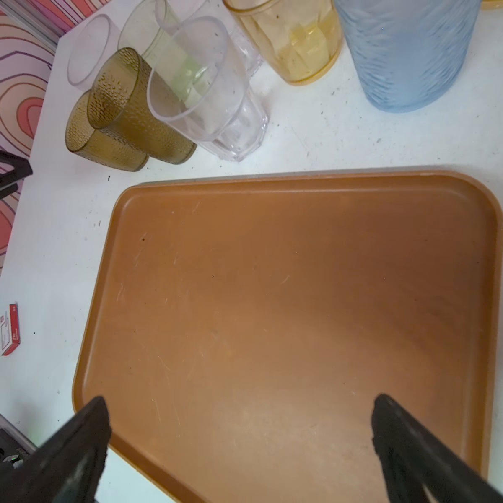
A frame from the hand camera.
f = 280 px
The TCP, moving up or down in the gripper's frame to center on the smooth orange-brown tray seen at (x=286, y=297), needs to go 4.9 cm down.
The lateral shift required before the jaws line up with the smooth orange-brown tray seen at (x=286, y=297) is 4.5 cm to the right.
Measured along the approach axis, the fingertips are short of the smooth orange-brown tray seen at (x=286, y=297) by 12.9 cm.
